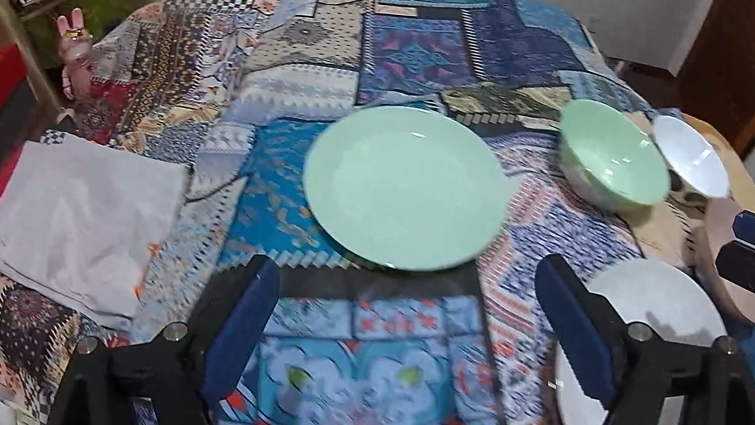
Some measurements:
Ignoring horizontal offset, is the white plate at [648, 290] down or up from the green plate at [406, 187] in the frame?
down
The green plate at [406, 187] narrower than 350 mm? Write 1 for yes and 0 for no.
1
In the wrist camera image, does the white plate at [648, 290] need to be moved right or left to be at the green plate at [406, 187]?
left
